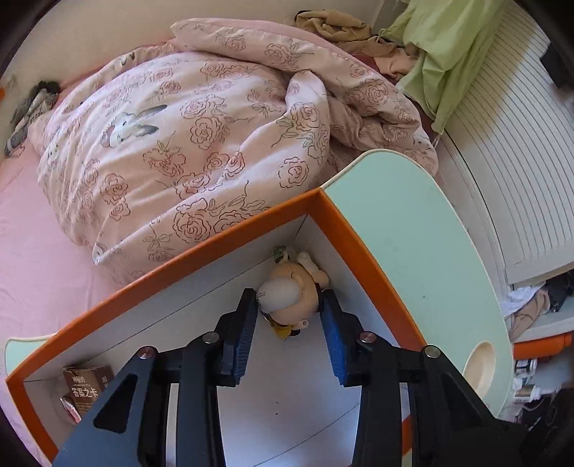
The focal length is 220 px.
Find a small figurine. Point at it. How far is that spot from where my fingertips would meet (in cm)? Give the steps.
Where the fingertips would meet: pixel (286, 297), depth ~ 13.1 cm
Small figurine: pixel (287, 299), depth ~ 10.2 cm
Forward = object depth - fingertip depth = 10.2 - 13.1 = -2.9 cm
Right of the fingertips ~ 0.1 cm
Down from the fingertips ~ -0.7 cm
Total distance = sqrt(forward**2 + right**2 + down**2) = sqrt((-2.9)**2 + 0.1**2 + (-0.7)**2) = 3.0 cm
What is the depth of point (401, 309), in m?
0.077
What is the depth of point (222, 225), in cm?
17.6
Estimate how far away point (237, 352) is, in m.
0.071
